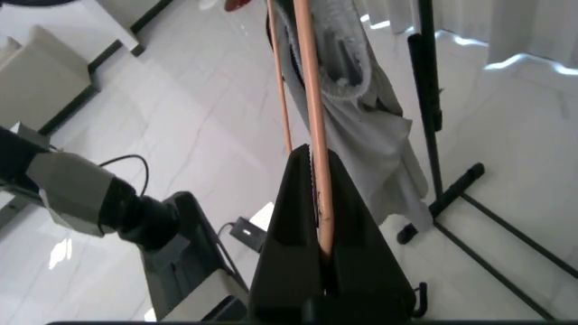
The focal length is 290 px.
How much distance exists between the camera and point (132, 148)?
2427mm

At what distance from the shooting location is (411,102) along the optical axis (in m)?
1.353

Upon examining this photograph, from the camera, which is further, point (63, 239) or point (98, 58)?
point (98, 58)

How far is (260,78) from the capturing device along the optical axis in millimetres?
2037

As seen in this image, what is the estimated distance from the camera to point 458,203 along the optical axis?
3.438ft

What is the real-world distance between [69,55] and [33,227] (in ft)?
7.049

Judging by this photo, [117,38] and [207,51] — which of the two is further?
[117,38]

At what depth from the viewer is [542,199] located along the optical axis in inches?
36.79

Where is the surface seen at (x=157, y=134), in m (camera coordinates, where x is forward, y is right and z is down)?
(2.341, -1.045, -0.233)

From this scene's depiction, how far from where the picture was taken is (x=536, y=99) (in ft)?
3.588

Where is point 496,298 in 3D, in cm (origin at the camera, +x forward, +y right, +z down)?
(87.0, 63.3, 41.1)

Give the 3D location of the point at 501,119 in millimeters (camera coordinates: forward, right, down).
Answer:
(1119, 832, -168)

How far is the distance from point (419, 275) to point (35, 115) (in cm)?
402.5

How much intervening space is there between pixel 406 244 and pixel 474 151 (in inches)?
17.59

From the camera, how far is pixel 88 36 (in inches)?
146.42

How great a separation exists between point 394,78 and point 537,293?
1045mm

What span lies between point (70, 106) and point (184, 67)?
1.719 meters

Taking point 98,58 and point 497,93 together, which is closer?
point 497,93

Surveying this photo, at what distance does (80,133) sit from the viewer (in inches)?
125.22

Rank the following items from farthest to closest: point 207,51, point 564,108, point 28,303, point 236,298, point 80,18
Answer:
point 80,18 > point 207,51 > point 28,303 > point 564,108 > point 236,298

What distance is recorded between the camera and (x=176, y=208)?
1.873 feet

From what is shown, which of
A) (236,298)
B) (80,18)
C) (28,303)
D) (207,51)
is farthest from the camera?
(80,18)

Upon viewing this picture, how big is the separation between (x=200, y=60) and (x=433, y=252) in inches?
96.89
